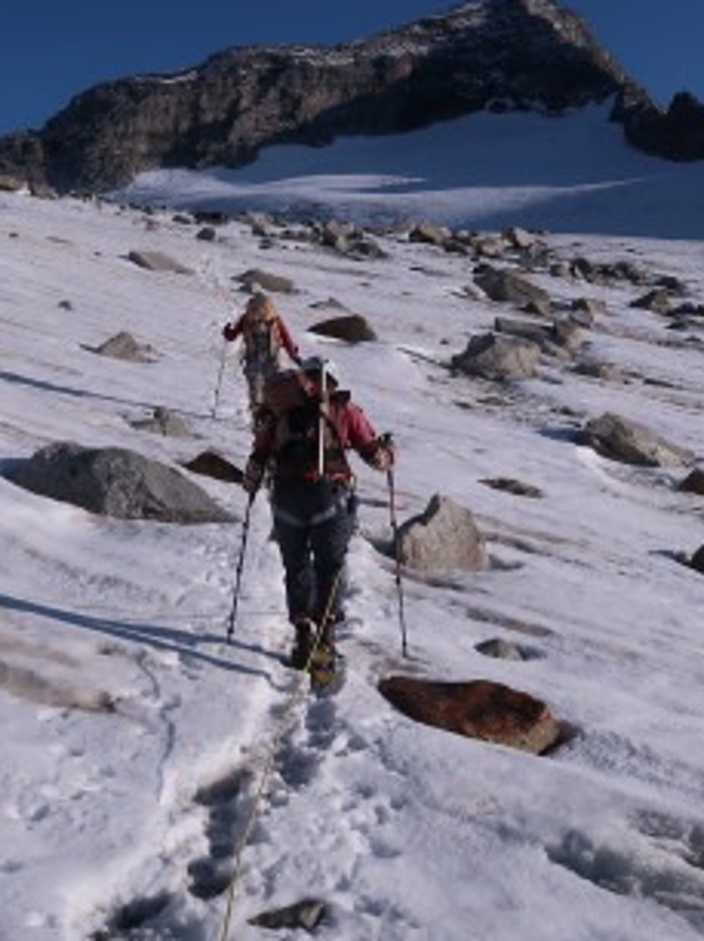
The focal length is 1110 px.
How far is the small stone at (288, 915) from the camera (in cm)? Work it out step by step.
Edge pixels: (253, 917), (325, 921)
Physical size ≈ 24.7 cm
Size in pixels = √((325 - 253)² + (921 - 917)²) = 72 px
Distance from the camera = focal length × physical size / size in pixels = 1110 × 24.7 / 72 = 380.8 cm
